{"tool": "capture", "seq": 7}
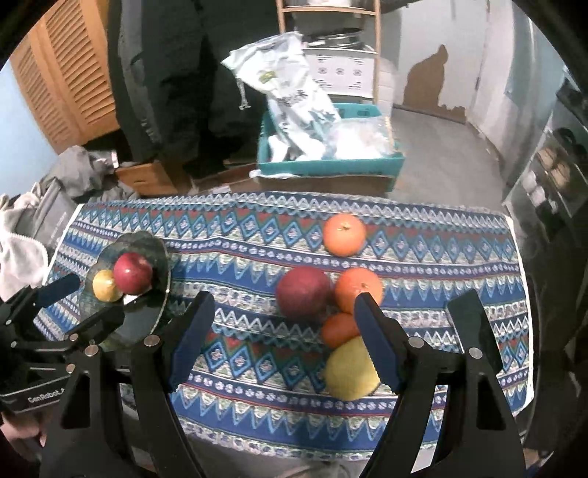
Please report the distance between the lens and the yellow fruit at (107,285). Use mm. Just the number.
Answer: 300
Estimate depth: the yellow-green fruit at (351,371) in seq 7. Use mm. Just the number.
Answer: 202
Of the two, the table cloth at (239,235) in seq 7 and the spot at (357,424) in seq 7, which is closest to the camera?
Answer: spot at (357,424) in seq 7
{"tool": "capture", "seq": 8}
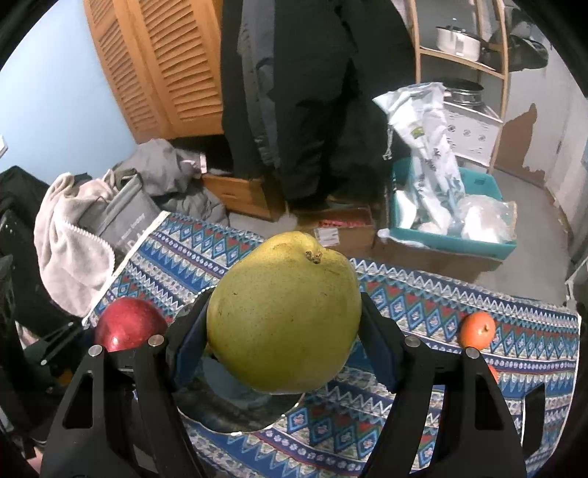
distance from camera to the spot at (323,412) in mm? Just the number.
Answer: 230
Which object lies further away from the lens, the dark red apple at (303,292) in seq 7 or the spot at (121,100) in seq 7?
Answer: spot at (121,100) in seq 7
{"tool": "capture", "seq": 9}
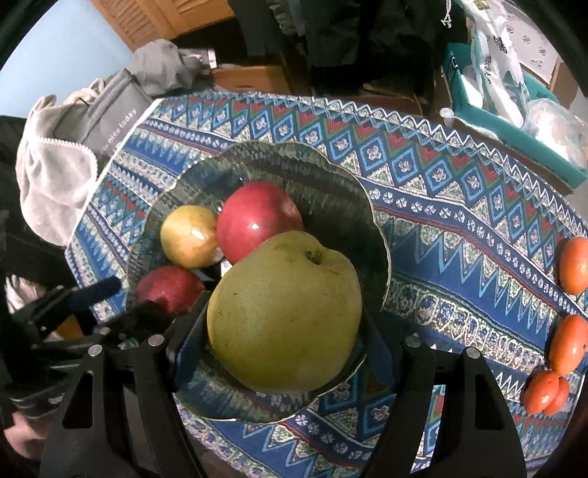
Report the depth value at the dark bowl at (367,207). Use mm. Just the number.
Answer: 147
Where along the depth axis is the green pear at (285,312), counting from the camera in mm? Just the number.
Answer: 78
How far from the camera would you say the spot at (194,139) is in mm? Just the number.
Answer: 297
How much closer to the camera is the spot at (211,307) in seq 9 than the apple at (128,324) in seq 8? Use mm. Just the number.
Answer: 31
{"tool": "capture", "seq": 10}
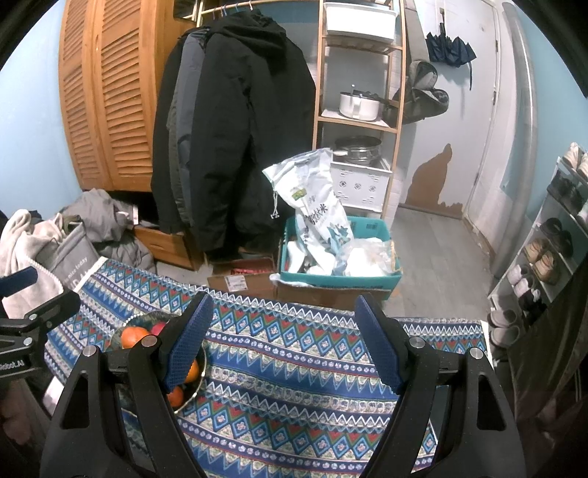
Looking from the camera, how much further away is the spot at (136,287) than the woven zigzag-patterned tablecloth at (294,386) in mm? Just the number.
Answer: 147
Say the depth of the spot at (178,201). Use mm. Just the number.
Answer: 677
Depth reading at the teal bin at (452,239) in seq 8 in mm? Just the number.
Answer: 387
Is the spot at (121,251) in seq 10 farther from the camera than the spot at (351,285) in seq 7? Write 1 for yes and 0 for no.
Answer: 1
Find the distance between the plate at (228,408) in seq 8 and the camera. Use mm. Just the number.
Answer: 265
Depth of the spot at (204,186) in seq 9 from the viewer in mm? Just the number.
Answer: 238
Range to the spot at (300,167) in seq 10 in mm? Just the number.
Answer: 602
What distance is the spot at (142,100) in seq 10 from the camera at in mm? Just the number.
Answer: 552
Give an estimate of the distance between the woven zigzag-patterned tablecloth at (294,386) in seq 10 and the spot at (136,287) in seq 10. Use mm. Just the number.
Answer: 459
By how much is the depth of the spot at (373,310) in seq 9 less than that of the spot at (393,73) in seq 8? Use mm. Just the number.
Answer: 296
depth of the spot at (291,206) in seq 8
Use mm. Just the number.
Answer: 923
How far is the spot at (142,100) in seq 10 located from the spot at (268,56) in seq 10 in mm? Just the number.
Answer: 442
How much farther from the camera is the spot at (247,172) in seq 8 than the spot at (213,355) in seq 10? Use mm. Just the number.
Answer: 261
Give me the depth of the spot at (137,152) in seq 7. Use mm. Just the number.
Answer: 603
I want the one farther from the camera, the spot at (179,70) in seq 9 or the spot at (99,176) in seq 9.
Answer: spot at (179,70) in seq 9
